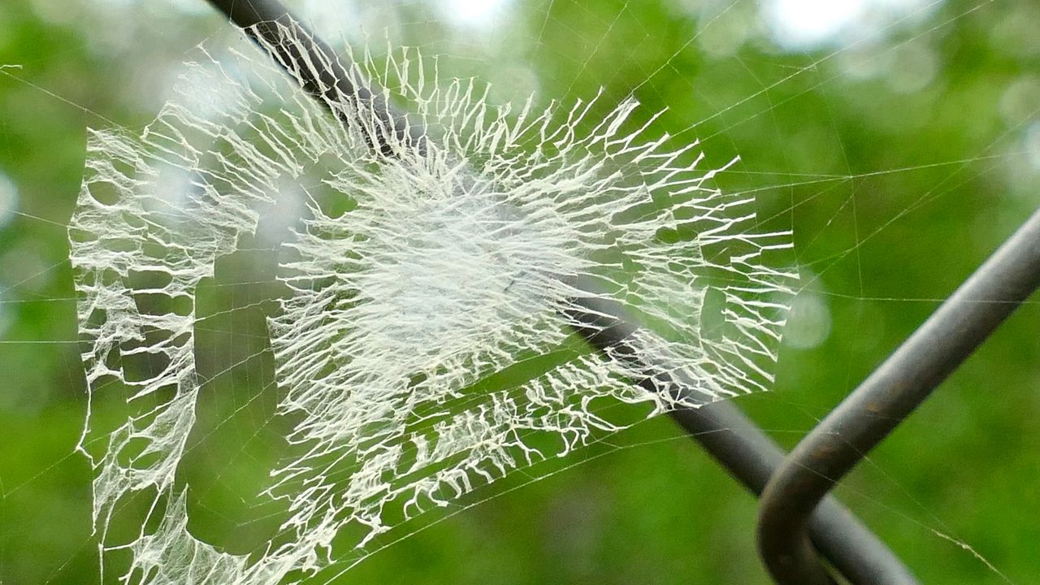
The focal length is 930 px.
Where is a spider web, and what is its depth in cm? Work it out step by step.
Location: (397, 298)
Edges: (85, 334), (787, 245)
Apparent size = √((787 − 85)² + (334 − 245)²) = 708 px
True size ≈ 4.5 cm
Distance from the camera = focal length × true size ÷ apparent size = 930 × 4.5 ÷ 708 = 5.9 cm
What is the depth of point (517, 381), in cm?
6.2
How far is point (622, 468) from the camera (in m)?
0.07
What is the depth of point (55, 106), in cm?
7.4
